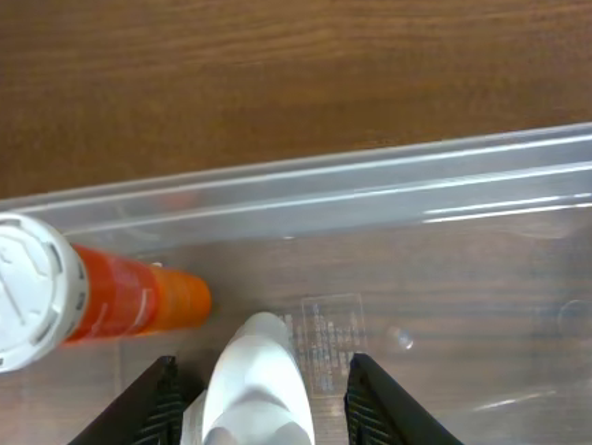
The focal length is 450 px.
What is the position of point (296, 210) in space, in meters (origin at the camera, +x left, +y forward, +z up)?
(0.000, 0.236, 0.007)

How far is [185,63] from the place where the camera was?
0.253 metres

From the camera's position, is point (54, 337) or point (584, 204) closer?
point (54, 337)

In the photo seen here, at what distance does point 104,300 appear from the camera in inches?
4.36

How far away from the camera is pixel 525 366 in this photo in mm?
221

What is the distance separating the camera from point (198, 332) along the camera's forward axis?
22.7 cm

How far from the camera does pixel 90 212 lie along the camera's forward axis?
8.82 inches

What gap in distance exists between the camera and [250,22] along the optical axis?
0.256 meters

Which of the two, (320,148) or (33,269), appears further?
(320,148)

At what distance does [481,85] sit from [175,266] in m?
0.191

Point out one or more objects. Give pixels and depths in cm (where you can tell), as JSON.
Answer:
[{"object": "white bottle", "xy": [264, 399]}, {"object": "orange tube", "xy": [123, 300], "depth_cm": 12.2}, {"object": "white cap", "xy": [0, 292], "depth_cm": 9.0}]

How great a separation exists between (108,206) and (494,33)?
22.8cm

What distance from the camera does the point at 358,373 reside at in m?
0.086

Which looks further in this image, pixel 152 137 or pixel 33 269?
pixel 152 137

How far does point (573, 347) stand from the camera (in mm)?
221

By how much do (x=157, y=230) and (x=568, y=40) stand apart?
9.66 inches

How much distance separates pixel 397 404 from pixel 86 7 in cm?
28.8

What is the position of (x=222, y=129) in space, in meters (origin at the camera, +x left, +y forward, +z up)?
(0.041, 0.245, 0.052)
